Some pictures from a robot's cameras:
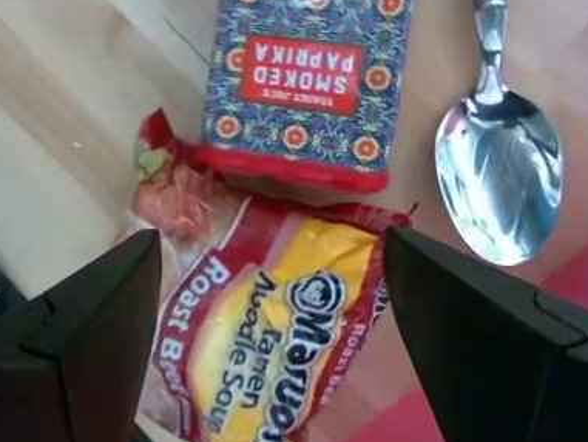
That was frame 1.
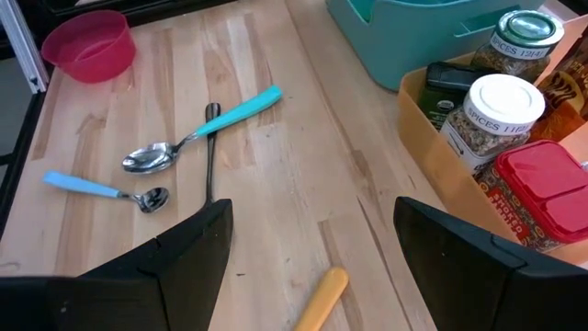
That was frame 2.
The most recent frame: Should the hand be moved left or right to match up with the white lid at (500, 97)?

Aligning the TCP with the white lid at (500, 97) requires a shift to the right.

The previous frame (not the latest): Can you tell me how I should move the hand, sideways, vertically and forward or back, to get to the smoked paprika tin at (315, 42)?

I can touch the smoked paprika tin at (315, 42) with my fingertips by moving 1.5 centimeters to the right, 3.8 centimeters up and 6.7 centimeters forward.

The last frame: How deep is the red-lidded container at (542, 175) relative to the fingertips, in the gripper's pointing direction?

Moving straight along its axis, the tool tip reaches the level of the red-lidded container at (542, 175) after 8.0 centimeters.

